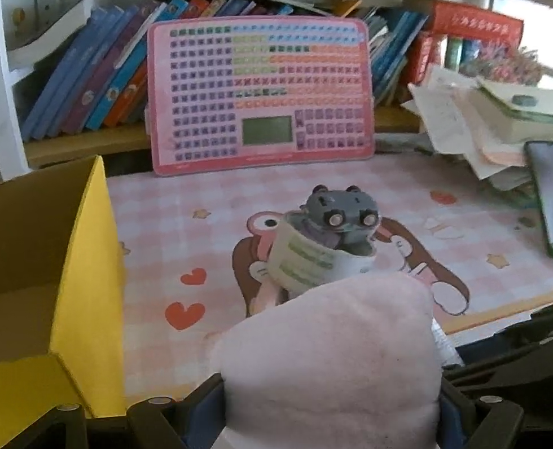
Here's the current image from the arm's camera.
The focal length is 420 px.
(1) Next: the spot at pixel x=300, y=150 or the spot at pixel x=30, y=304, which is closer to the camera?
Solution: It looks like the spot at pixel x=30, y=304 is nearer.
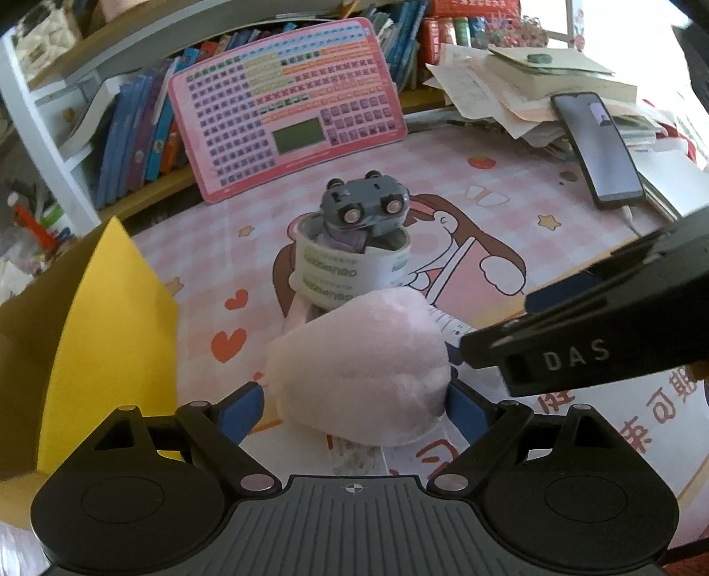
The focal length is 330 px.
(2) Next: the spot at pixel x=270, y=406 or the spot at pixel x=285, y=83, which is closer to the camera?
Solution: It looks like the spot at pixel x=270, y=406 is nearer.
